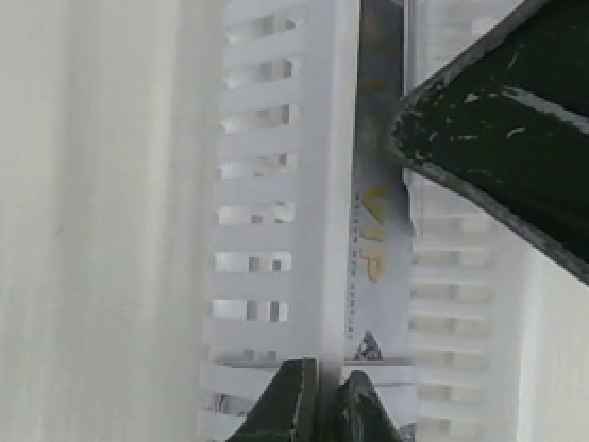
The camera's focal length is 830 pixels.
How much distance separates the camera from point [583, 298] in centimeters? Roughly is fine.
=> 26 cm
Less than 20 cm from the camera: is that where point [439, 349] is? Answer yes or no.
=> no
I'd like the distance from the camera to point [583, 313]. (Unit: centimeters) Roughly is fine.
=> 26 cm
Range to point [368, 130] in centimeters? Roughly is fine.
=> 22 cm
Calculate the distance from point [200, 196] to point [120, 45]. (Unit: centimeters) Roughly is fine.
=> 4 cm
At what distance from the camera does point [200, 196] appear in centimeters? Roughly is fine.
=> 22 cm
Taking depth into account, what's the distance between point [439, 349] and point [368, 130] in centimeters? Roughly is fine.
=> 7 cm
